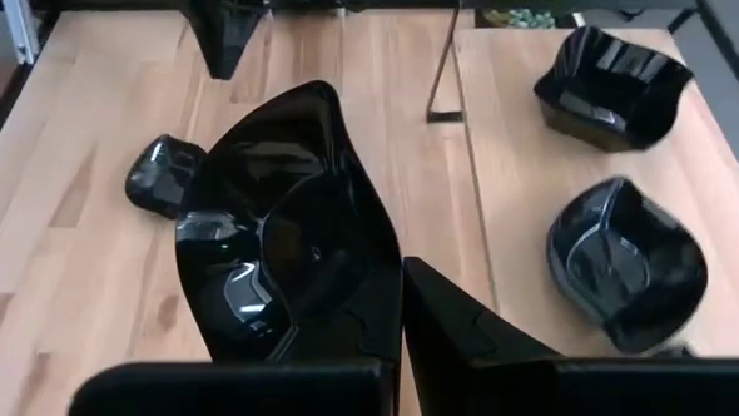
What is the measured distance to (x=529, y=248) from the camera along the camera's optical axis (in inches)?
10.32

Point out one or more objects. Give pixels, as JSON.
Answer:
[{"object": "glossy black leaf-like plate", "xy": [287, 233]}]

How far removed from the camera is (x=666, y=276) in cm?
22.7

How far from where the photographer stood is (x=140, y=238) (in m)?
0.422

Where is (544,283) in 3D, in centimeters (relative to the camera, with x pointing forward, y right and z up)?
(25.1, 10.8, -4.7)

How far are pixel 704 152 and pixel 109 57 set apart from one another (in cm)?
67.6

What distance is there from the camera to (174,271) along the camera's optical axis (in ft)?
1.331

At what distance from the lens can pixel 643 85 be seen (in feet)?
0.955

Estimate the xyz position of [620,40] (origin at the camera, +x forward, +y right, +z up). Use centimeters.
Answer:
(30.1, 18.9, 12.6)

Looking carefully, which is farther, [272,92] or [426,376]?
[272,92]

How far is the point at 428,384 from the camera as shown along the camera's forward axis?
0.077 meters

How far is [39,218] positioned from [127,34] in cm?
29.2

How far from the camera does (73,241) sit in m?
0.419

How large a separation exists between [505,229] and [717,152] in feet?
0.604

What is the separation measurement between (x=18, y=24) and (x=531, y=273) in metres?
0.696

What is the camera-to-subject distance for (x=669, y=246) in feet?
0.770

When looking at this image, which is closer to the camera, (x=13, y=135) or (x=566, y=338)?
(x=566, y=338)

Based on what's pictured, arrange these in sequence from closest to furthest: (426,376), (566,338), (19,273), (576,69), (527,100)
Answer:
(426,376) → (566,338) → (576,69) → (527,100) → (19,273)
